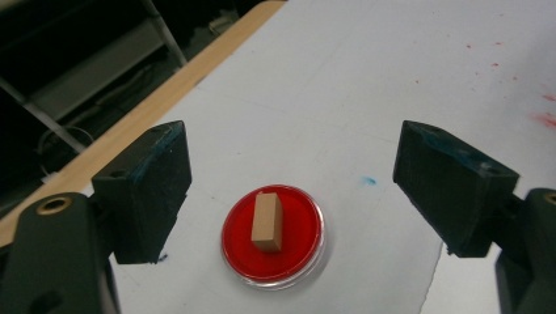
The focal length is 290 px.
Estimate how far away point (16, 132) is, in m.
1.258
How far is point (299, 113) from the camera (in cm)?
30.2
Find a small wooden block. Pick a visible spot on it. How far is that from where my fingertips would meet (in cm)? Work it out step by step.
Where the fingertips would meet: at (290, 144), depth ≈ 10.8 cm
Small wooden block: at (265, 232), depth ≈ 18.3 cm
Forward = object depth - fingertip depth = 18.3 - 10.8 = 7.5 cm
Right of the fingertips ≈ -1.3 cm
Down from the fingertips ≈ 5.3 cm
Distance = √(forward² + right² + down²) = √(7.5² + (-1.3)² + 5.3²) = 9.3 cm
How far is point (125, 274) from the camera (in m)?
0.232
